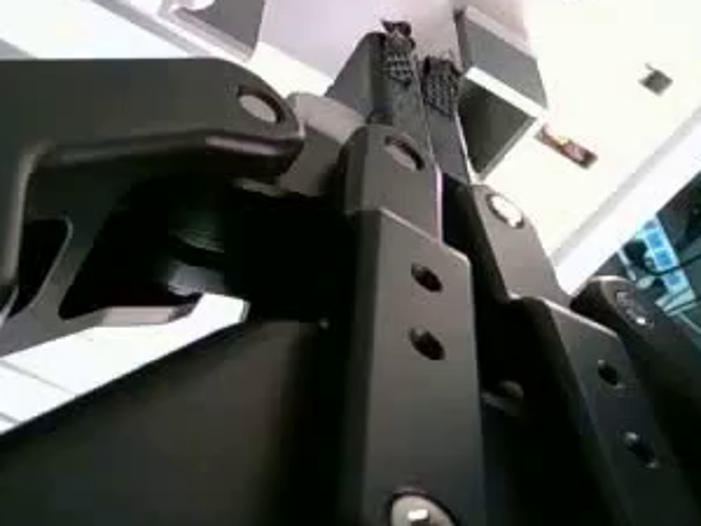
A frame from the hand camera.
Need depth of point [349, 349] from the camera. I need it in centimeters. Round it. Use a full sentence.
Along the camera's viewing axis, point [349, 349] is 9 cm out.

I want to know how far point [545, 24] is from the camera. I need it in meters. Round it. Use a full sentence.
Point [545, 24] sits 0.33 m from the camera.

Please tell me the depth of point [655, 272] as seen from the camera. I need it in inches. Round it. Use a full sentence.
The depth of point [655, 272] is 55 in.

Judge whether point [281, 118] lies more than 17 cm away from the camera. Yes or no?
No.

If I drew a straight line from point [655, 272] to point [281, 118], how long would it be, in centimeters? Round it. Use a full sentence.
The estimated distance from point [281, 118] to point [655, 272] is 135 cm.

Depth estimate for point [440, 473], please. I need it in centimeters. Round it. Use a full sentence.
Along the camera's viewing axis, point [440, 473] is 8 cm out.

